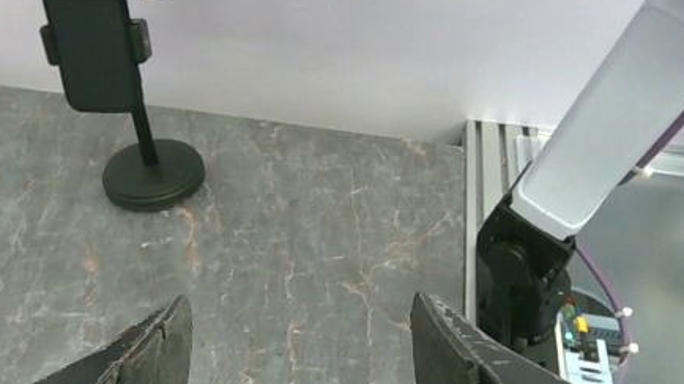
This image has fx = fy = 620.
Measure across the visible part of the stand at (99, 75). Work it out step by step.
Physical span: about 8.7 cm
Endpoints: (64, 91), (150, 54)
Span in pixels = sqrt((150 - 64)^2 + (91 - 54)^2) = 94 px
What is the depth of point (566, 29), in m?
0.689
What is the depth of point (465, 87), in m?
0.764
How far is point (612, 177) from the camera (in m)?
0.409
